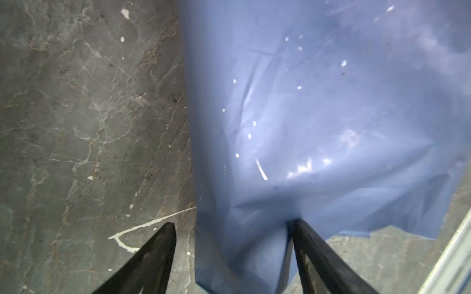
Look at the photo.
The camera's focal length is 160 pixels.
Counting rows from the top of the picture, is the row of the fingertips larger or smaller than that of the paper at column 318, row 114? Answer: Larger.
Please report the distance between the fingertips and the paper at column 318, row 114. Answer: 7.5 cm.
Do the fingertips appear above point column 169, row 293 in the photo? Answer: Yes.
